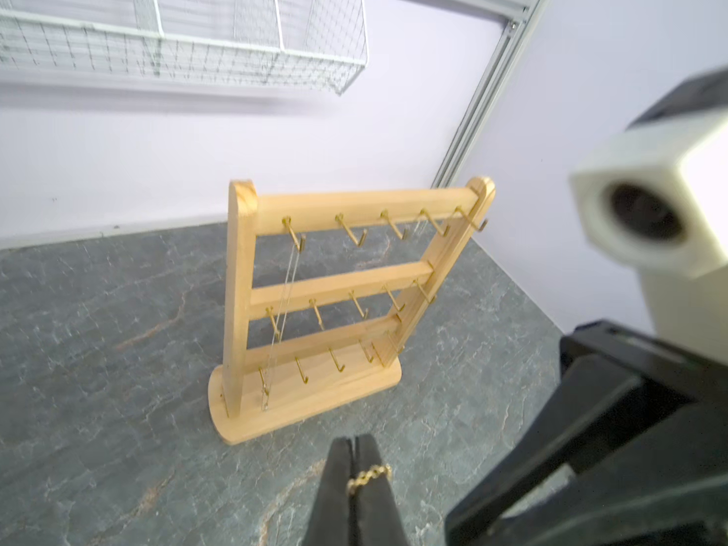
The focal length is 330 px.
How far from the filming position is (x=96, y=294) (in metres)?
0.42

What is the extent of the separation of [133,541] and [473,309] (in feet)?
1.82

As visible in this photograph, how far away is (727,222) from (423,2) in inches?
25.24

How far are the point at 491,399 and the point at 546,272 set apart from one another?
0.34m

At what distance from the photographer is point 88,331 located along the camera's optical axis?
0.39 metres

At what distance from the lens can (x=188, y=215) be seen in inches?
22.83

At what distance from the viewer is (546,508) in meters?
0.09

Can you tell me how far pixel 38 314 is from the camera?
0.38 m

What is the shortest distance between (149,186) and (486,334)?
612 mm

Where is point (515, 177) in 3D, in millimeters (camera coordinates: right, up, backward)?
(332, 199, -754)

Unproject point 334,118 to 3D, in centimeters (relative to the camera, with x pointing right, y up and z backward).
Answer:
(-5.5, 27.1, -61.6)

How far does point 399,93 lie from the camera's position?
0.66 meters

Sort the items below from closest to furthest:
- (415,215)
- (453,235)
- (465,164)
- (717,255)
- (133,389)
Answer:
(717,255)
(415,215)
(453,235)
(133,389)
(465,164)

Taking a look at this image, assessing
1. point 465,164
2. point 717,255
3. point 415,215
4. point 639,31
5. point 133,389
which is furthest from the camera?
point 465,164

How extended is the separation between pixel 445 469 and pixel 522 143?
0.62 meters

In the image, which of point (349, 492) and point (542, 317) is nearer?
point (349, 492)

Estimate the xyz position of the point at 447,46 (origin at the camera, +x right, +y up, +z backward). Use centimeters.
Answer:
(15.9, 40.7, -64.1)

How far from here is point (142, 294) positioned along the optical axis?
44.3cm

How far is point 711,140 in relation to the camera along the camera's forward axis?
0.225 ft

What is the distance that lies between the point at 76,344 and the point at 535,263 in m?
0.81

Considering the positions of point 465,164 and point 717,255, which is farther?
point 465,164

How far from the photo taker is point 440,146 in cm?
82.4

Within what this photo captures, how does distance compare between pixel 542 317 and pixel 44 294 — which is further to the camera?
pixel 542 317
